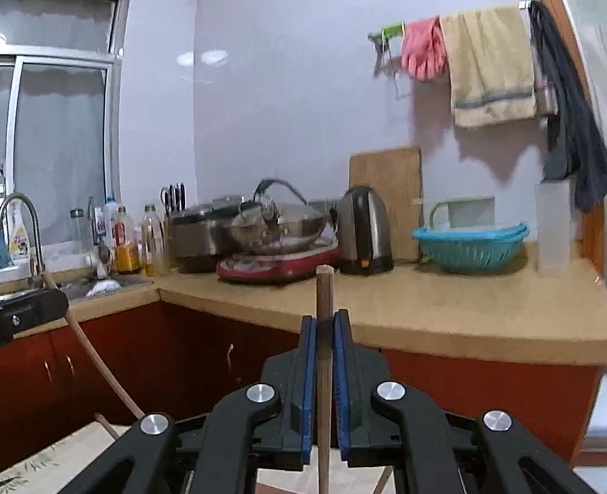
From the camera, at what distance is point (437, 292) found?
25.71 inches

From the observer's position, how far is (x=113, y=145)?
1430 millimetres

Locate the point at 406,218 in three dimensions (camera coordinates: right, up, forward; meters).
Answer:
(0.310, 0.086, 0.996)

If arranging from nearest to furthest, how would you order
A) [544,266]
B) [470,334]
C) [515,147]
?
[470,334]
[544,266]
[515,147]

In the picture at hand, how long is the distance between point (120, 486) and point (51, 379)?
3.110 feet

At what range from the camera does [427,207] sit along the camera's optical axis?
3.252 feet

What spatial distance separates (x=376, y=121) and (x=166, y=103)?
113.7 cm

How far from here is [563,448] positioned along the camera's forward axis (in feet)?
1.176

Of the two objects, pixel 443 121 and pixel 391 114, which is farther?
pixel 391 114

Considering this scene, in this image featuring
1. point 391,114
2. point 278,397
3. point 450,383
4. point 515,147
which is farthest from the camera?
point 391,114

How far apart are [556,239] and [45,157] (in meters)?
2.006

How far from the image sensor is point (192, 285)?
3.233ft

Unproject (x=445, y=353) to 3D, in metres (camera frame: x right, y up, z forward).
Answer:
(0.206, -0.157, 0.457)

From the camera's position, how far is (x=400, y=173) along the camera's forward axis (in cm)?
102.2

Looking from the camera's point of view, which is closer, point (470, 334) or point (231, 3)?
point (470, 334)

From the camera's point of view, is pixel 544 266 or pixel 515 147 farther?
pixel 515 147

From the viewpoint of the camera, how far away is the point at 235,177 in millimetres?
1546

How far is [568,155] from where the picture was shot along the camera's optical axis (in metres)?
0.640

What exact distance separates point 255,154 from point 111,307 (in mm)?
885

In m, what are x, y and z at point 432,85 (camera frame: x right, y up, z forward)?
(0.400, 0.506, 0.940)

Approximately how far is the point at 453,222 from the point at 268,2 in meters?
1.297

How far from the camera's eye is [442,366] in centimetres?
48.1

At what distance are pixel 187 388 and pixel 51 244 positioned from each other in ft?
3.008
